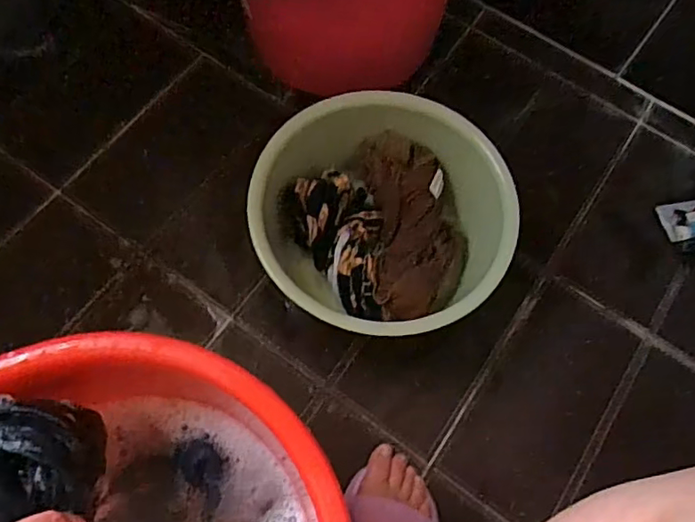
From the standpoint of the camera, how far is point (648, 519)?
305mm

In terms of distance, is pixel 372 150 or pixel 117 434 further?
pixel 372 150

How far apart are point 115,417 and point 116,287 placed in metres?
0.270

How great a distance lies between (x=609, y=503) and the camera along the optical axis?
0.343m

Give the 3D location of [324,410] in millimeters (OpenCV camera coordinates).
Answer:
(-28, 182, 706)

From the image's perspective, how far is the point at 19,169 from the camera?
873 millimetres

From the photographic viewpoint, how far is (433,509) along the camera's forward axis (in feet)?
2.114

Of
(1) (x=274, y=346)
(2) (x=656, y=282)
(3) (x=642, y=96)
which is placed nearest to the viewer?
(1) (x=274, y=346)

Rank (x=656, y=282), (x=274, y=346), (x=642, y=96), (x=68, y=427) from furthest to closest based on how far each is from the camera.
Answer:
(x=642, y=96)
(x=656, y=282)
(x=274, y=346)
(x=68, y=427)

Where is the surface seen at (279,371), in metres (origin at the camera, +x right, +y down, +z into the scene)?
(-0.084, 0.136, 0.714)

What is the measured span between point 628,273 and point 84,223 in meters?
0.764

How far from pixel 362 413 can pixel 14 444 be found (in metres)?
0.420

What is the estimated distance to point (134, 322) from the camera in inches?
28.50

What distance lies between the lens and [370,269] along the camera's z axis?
0.701 m

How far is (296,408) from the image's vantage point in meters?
0.706

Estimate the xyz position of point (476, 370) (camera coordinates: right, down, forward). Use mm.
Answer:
(164, 139, 734)

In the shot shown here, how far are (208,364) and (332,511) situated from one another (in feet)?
0.440

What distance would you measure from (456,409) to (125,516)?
401 mm

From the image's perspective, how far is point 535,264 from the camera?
0.793m

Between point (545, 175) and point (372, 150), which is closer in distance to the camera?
point (372, 150)

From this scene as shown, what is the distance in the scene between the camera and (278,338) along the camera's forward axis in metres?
0.743

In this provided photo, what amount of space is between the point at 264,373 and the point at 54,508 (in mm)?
366

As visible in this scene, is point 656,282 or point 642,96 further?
point 642,96
